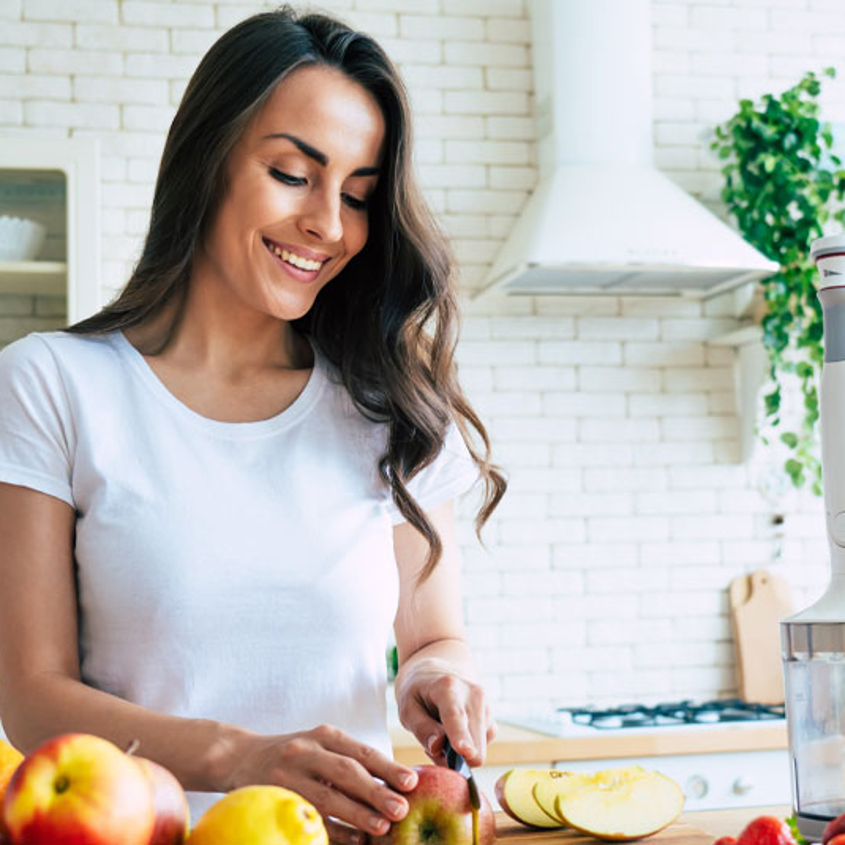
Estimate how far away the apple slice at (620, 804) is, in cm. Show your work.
Edge pixels: (555, 807), (684, 802)
Actual size ≈ 12.6 cm
Apparent size = √((684 - 555)² + (807 - 802)²) = 129 px
Focal length ≈ 1340 px
Distance = focal length · actual size / apparent size = 1340 · 12.6 / 129 = 130.9 cm
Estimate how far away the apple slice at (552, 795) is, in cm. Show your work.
Edge pixels: (589, 775), (558, 824)
Actual size ≈ 5.9 cm
Apparent size = √((589 - 558)² + (824 - 775)²) = 58 px
Distance = focal length · actual size / apparent size = 1340 · 5.9 / 58 = 136.3 cm
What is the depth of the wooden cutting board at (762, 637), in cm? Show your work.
Edge pixels: (759, 569), (766, 706)
Actual size ≈ 38.2 cm
Apparent size = √((766 - 759)² + (706 - 569)²) = 137 px
Distance = focal length · actual size / apparent size = 1340 · 38.2 / 137 = 373.6 cm
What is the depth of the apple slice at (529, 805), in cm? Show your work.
Edge pixels: (502, 774), (572, 774)
Actual size ≈ 7.2 cm
Apparent size = 572 - 502 = 70 px
Distance = focal length · actual size / apparent size = 1340 · 7.2 / 70 = 137.8 cm
